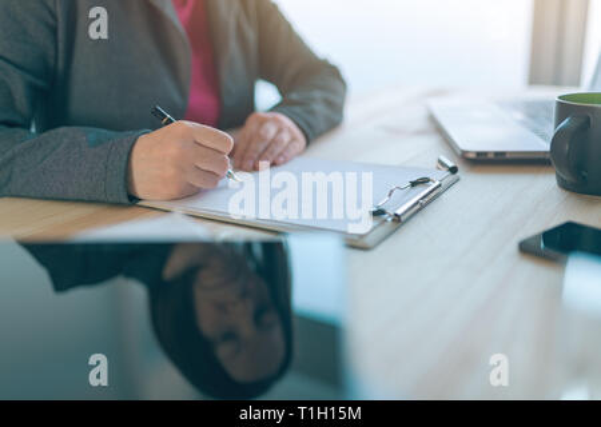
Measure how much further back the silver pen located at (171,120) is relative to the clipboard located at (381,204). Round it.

Close to 12 centimeters.

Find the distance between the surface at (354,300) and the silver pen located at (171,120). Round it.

Approximately 36 centimeters.

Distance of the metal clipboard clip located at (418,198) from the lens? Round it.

It's 80 centimeters away.

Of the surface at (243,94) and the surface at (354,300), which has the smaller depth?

The surface at (354,300), I think.

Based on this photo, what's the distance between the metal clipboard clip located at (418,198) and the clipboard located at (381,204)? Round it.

Roughly 4 centimeters in a straight line.

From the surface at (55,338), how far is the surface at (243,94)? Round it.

Around 70 centimeters, point to point.

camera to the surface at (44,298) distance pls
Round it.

The camera is 64 centimeters from the surface at (44,298).

